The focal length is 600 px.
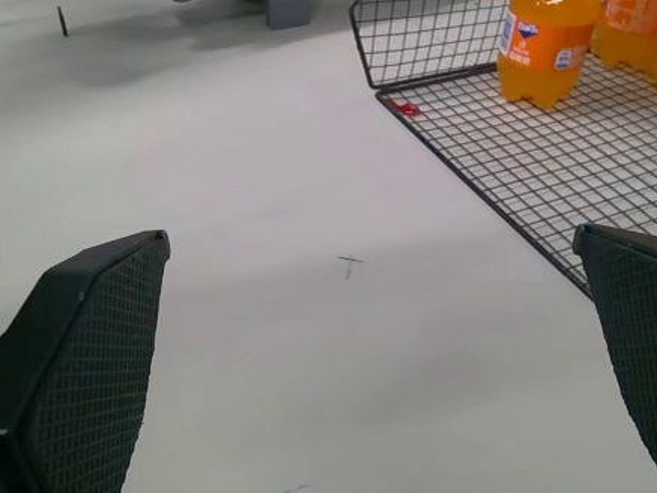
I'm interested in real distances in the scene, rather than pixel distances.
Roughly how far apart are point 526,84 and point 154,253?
0.390 metres

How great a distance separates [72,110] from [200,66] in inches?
4.37

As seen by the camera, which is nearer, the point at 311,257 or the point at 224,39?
the point at 311,257

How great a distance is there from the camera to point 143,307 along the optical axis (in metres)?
0.086

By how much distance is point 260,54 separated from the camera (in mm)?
502

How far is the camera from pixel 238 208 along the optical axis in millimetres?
344

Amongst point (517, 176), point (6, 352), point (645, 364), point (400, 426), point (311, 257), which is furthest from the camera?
point (517, 176)

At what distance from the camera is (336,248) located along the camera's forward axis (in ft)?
1.050

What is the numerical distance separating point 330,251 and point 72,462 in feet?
0.839

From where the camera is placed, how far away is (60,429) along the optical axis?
0.204 feet

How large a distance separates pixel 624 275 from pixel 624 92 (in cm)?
43.4

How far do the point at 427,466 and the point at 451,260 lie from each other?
0.390 ft

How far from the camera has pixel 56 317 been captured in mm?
67

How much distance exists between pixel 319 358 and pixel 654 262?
0.643 ft

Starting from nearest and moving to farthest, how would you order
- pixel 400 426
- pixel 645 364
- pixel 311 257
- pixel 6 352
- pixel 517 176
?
pixel 6 352
pixel 645 364
pixel 400 426
pixel 311 257
pixel 517 176

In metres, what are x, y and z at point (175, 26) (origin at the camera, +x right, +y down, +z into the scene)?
(-0.144, -0.207, 0.542)

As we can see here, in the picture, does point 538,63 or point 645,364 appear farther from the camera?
point 538,63

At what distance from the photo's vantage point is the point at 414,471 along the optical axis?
226 mm

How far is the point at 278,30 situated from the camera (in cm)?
53.8

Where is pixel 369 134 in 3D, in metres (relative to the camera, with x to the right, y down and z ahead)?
(0.028, -0.078, 0.408)

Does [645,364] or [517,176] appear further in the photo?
[517,176]

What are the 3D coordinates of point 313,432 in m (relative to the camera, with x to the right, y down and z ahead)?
(-0.006, 0.073, 0.237)

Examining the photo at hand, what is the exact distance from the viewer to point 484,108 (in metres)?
0.439
